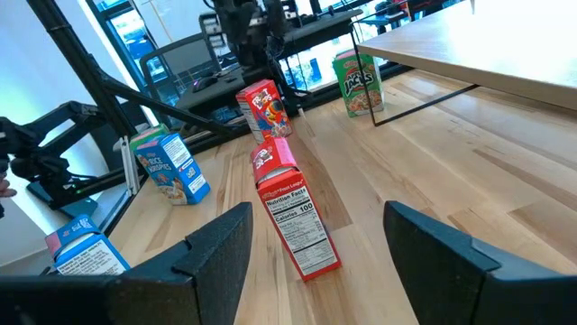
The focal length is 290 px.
whats the distance gripper tips -> the red box @ (283, 190)
Reply in plain English.

From the fingertips, the distance to the red box @ (283, 190) comes to 13 cm.

hmm, the blue box @ (163, 154)... left of my hand or right? Reply in plain English.

For alignment with the blue box @ (163, 154), the direction of travel is left.

How much reach is still needed along the approach axis to get level with the blue box @ (163, 154)? Reply in plain English.

In the gripper's forward direction, the gap from the tips to the blue box @ (163, 154) measures 35 cm.

